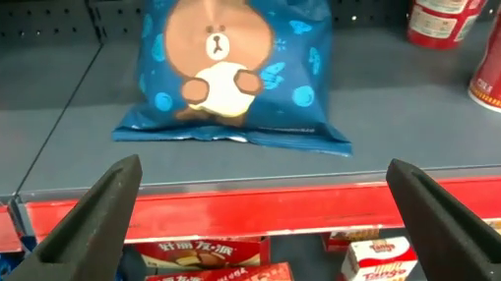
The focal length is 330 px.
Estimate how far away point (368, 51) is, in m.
0.410
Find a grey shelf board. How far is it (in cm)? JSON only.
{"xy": [406, 113], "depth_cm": 31.5}
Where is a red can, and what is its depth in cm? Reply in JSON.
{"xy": [443, 19], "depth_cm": 38.0}
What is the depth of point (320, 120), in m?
0.295
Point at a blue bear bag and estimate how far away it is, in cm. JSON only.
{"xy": [235, 55], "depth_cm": 26.5}
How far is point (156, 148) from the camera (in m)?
0.294
